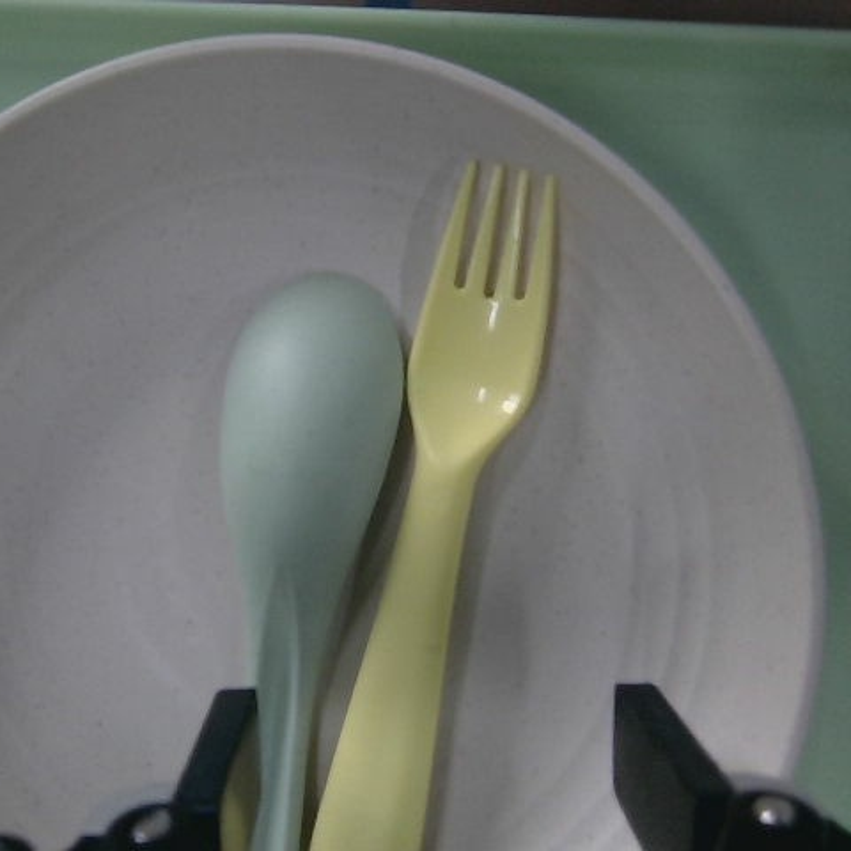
Looking through the camera, the fork located at (x=481, y=332) is about 16 centimeters away.
In the wrist camera view, aligning the jaws with the fork located at (x=481, y=332) takes a move of 1 centimeter to the right and 8 centimeters up.
The gap from the gripper tips to the plate located at (x=23, y=637) is around 9 centimeters.
